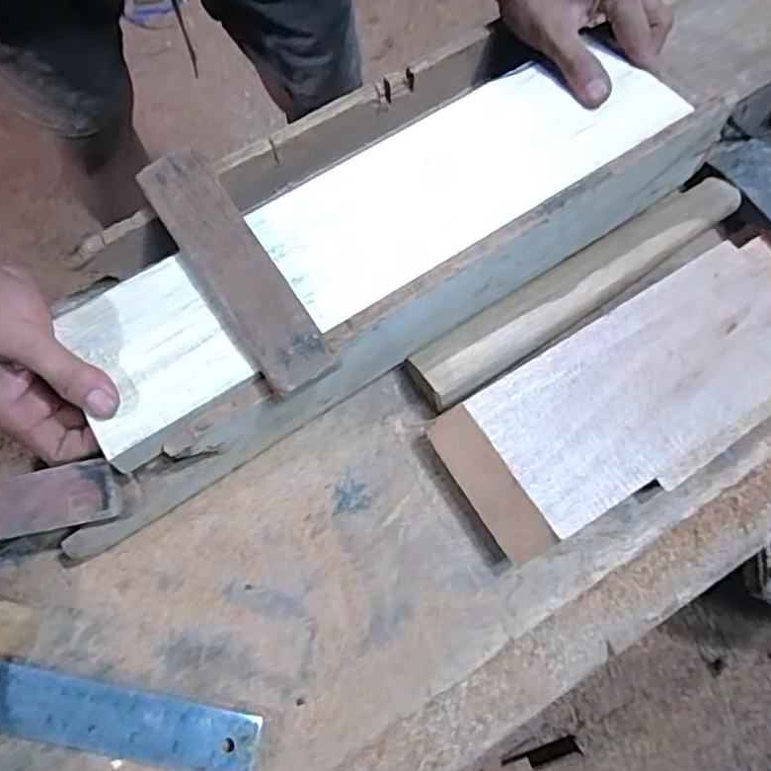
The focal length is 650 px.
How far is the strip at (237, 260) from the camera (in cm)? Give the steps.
Edge pixels: (159, 159), (308, 385)
Actual size ≈ 16.5 cm
Size in pixels = √((308 - 159)² + (385 - 159)²) = 271 px
Depth = focal length × actual size / size in pixels = 650 × 16.5 / 271 = 39.6 cm
